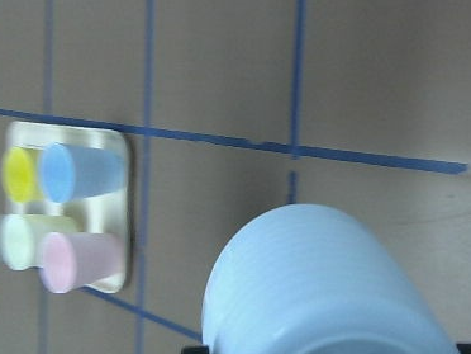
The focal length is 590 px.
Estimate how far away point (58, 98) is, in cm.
88.5
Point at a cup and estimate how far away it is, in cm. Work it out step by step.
Location: (76, 259)
Opposite edges: (41, 262), (123, 262)
Apparent size = 123 - 41 = 82 px
Physical size ≈ 10.0 cm
Distance from the camera = focal length * physical size / apparent size = 590 * 10.0 / 82 = 72.0 cm
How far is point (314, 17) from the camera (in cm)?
59.5
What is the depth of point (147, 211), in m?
0.78
